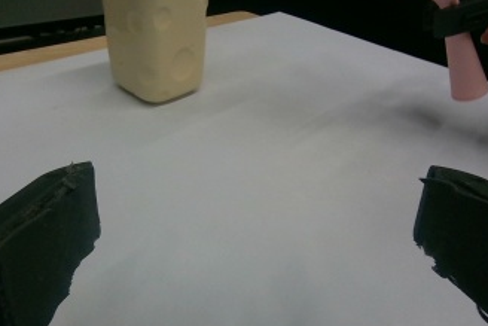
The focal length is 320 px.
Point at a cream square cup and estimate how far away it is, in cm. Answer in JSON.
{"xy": [155, 36], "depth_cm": 28.9}
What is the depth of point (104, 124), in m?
0.30
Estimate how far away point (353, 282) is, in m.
0.20
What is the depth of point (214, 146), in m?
0.30
